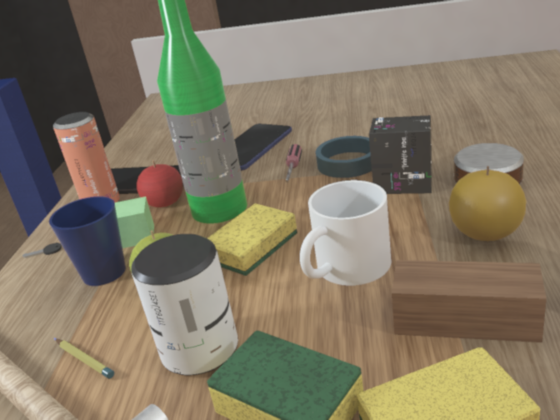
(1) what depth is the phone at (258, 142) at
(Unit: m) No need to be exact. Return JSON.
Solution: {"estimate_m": 0.97}
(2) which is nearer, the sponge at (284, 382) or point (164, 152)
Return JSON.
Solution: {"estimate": "sponge at (284, 382)"}
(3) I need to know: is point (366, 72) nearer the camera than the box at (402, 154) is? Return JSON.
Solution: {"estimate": false}
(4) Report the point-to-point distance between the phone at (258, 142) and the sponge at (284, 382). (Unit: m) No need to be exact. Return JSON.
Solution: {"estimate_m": 0.56}
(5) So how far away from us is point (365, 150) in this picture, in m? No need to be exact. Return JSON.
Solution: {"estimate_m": 0.89}
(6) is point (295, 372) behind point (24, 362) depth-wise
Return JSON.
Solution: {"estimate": false}
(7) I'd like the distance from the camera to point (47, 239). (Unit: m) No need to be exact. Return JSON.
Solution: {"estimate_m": 0.81}
